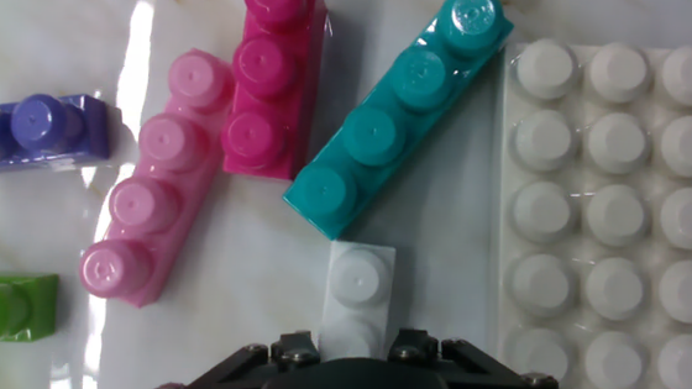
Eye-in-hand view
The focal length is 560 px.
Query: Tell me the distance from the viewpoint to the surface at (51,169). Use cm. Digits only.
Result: 30
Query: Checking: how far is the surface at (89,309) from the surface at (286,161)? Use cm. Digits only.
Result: 14
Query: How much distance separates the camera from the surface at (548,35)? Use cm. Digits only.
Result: 29
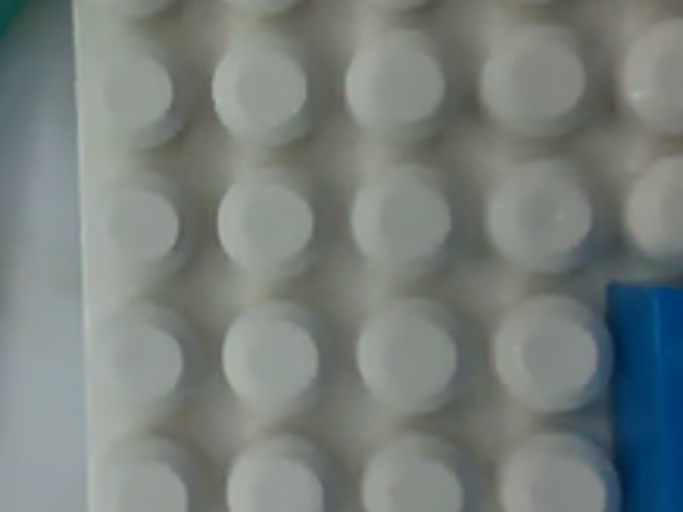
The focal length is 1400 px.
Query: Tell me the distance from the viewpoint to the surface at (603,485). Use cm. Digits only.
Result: 34
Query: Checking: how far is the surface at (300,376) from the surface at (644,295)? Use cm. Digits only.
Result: 8
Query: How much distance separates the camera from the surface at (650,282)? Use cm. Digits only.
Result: 35
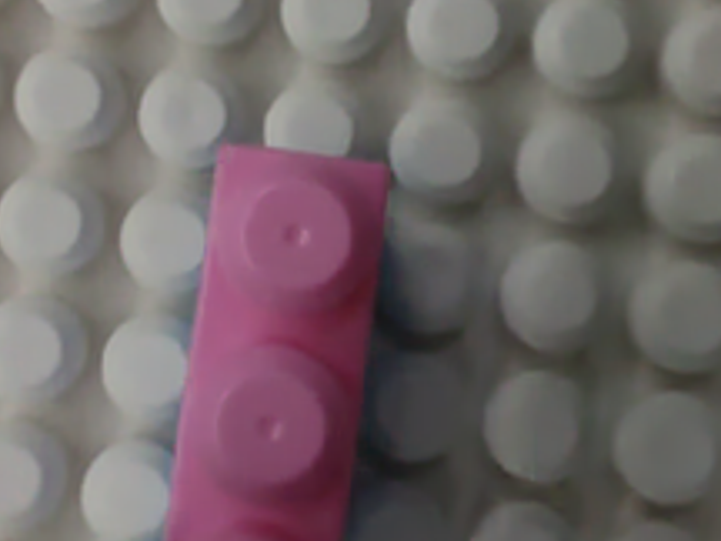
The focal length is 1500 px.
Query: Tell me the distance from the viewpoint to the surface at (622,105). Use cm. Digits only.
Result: 38
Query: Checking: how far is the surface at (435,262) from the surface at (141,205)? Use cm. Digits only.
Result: 7
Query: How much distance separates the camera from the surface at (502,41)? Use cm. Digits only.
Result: 37
